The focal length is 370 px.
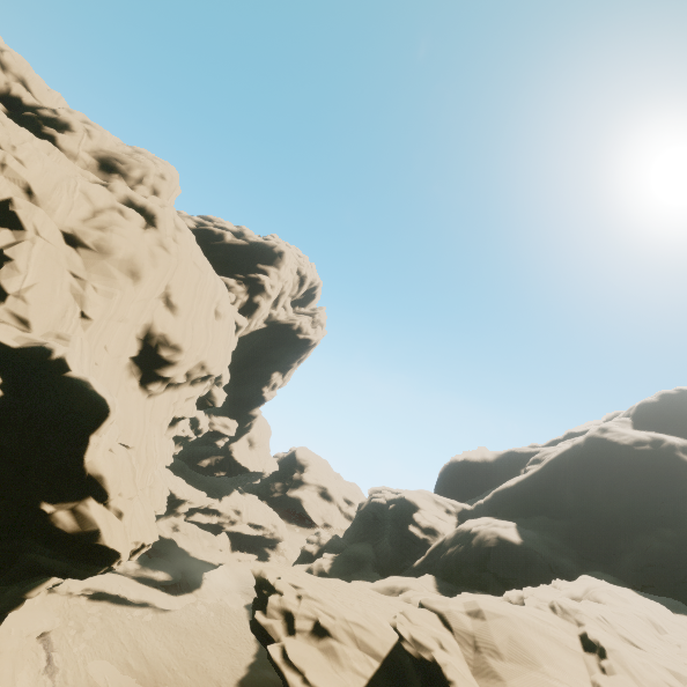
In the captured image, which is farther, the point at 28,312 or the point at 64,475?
the point at 28,312

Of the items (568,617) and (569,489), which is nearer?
(568,617)

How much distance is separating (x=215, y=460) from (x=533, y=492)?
47441mm

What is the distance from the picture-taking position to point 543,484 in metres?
47.6

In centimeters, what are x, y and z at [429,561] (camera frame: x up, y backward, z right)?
(-2454, -4189, 975)

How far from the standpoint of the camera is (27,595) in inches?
955

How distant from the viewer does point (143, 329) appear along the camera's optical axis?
23411 millimetres

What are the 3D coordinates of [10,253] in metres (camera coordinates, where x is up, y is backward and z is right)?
(4.05, -16.98, -14.95)

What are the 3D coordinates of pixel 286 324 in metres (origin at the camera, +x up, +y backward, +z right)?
(2.90, -55.54, -8.51)

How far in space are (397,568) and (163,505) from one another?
35.0 m

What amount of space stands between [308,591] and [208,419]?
39191 millimetres

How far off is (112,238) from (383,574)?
48.6m

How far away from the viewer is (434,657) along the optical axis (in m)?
14.3

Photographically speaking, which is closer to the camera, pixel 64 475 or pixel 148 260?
pixel 64 475

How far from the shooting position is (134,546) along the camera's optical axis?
16281mm

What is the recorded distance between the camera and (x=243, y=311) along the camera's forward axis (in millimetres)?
46905

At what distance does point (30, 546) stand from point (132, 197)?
24700 mm

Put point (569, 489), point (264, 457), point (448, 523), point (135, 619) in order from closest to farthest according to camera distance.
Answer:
1. point (135, 619)
2. point (569, 489)
3. point (448, 523)
4. point (264, 457)

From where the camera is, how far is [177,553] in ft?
148

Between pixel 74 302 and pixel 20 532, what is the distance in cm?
999

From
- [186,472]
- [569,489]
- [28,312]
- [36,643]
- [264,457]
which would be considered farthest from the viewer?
[264,457]

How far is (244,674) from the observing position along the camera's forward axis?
1352 inches

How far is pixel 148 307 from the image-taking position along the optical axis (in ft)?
76.3
